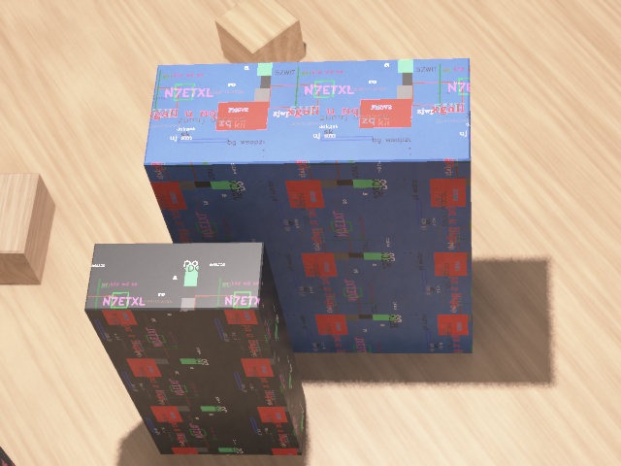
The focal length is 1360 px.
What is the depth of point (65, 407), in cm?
81.1
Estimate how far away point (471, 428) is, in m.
0.776
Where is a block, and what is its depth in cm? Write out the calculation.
Position in the image: (260, 33)
Edge pixels: (217, 31), (301, 31)
Apparent size = 301 - 217 = 84 px
Real size ≈ 5.6 cm
Depth = focal length * real size / apparent size = 1360 * 5.6 / 84 = 90.7 cm
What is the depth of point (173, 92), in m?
0.666
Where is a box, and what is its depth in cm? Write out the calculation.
Position in the image: (330, 190)
Edge pixels: (161, 208), (471, 205)
Apparent size = sqrt((471 - 161)^2 + (208 - 205)^2) = 310 px
Real size ≈ 15.4 cm
Depth = focal length * real size / apparent size = 1360 * 15.4 / 310 = 67.6 cm
